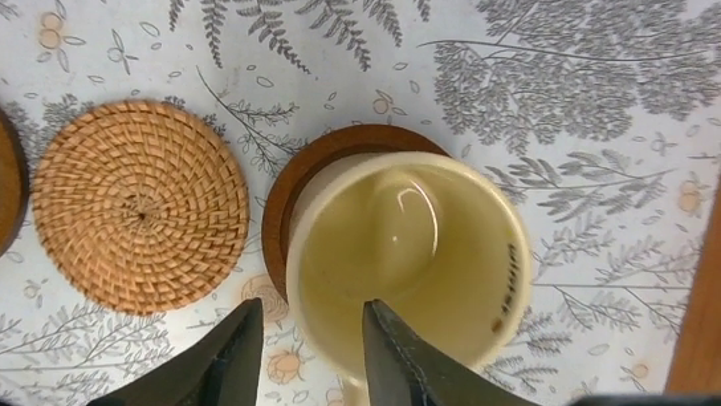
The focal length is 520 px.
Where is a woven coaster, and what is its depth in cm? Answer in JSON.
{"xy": [141, 194], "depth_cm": 25.6}
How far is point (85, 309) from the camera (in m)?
0.271
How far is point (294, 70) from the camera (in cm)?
25.4
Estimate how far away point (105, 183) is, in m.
0.254
